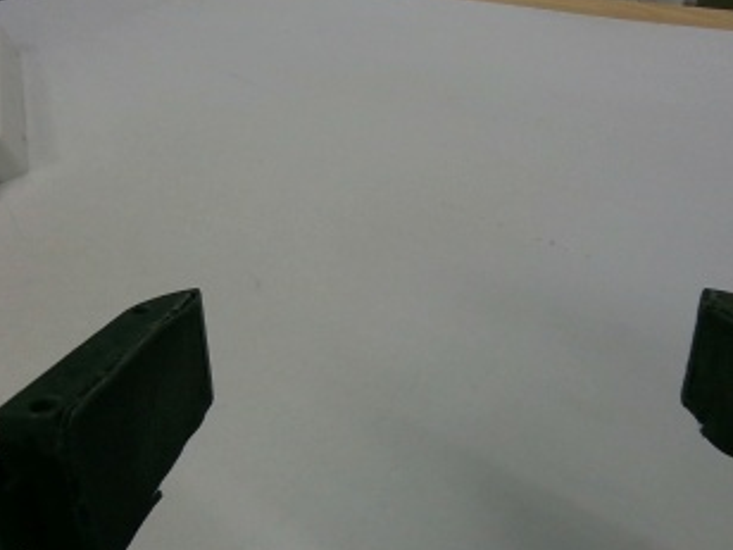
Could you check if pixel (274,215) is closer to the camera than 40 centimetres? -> Yes.
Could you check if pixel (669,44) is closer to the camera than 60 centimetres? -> Yes.
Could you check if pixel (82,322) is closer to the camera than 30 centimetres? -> Yes.
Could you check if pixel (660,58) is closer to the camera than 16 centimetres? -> No.
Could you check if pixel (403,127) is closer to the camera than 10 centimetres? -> No.
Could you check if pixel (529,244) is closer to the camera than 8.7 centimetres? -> No.
